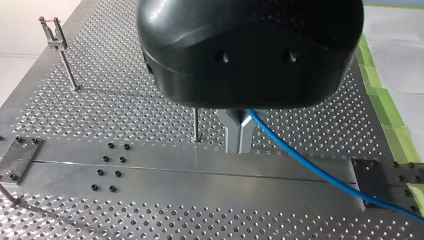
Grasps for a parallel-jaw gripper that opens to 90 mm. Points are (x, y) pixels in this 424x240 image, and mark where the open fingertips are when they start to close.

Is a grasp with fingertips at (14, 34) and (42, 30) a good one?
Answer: No

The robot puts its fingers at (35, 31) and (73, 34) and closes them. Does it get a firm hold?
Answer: Yes

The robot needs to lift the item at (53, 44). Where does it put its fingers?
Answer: [[35, 33], [71, 33]]

